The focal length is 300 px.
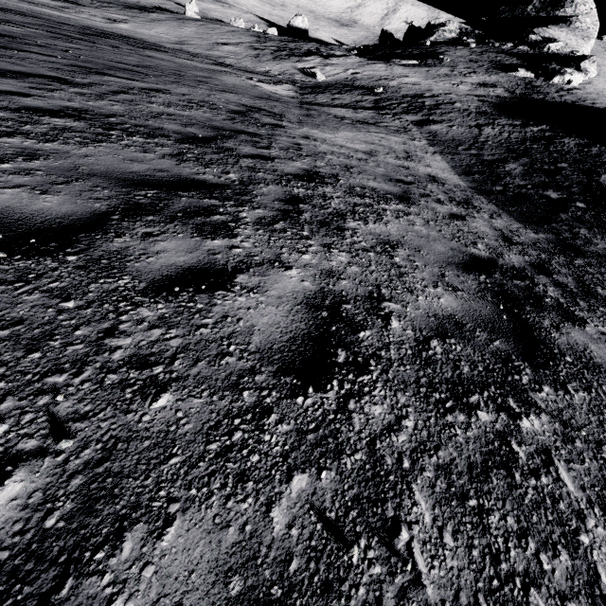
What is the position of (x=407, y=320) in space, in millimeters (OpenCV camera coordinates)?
(887, 148, 2568)

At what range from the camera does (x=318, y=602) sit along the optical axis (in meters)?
1.01

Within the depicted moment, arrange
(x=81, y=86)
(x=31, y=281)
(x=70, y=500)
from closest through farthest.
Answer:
1. (x=70, y=500)
2. (x=31, y=281)
3. (x=81, y=86)

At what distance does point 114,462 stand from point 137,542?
31 centimetres

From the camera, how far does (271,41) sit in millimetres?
27516

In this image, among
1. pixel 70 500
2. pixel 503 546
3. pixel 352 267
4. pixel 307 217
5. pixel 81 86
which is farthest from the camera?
pixel 81 86

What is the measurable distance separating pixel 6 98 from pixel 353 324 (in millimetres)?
6424

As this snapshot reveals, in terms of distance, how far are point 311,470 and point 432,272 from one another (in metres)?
2.88

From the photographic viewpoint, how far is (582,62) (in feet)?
108

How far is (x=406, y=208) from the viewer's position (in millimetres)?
5578

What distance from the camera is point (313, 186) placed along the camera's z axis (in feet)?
16.3

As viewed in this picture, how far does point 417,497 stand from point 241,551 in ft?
2.58

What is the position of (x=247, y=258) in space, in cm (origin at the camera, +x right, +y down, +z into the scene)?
(-48, -39, 265)

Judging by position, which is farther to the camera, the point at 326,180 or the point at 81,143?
the point at 326,180

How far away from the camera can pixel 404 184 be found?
7.42 meters

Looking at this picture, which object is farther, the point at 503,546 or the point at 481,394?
the point at 481,394

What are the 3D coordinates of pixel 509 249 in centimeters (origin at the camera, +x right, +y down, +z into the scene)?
(370, -96, 542)

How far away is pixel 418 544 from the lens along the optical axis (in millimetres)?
1214

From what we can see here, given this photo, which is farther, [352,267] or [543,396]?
[352,267]

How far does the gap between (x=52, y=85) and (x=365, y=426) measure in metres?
8.42

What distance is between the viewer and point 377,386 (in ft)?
6.13

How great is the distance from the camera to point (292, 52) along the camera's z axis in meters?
25.6

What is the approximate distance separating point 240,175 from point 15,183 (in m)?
2.51
